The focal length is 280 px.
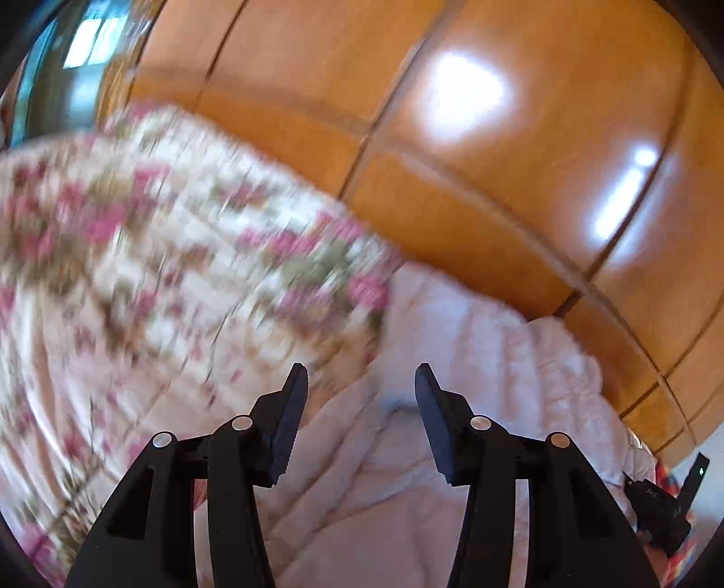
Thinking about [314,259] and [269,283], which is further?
[314,259]

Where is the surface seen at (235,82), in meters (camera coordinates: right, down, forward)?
(-0.226, -0.399, 0.351)

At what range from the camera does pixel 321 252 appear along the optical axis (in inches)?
11.78

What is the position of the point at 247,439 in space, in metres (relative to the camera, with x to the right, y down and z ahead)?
(-0.031, 0.038, 0.066)

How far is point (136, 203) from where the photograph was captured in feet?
0.73

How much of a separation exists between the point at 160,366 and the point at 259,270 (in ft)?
0.42

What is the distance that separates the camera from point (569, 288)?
35.2cm

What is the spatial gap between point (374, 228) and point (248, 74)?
1.209 feet

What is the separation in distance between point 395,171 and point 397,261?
0.14 metres

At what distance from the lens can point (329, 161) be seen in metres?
0.39

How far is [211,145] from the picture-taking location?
345 millimetres

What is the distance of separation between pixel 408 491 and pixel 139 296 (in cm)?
22.3

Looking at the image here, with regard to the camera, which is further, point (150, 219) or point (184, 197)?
point (184, 197)

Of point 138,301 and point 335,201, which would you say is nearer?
point 138,301

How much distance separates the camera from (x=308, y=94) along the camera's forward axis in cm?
34.1

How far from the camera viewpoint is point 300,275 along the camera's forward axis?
10.35 inches

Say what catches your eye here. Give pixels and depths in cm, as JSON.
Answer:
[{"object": "floral bedspread", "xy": [158, 249], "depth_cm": 20.2}]

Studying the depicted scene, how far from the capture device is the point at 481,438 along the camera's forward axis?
68mm
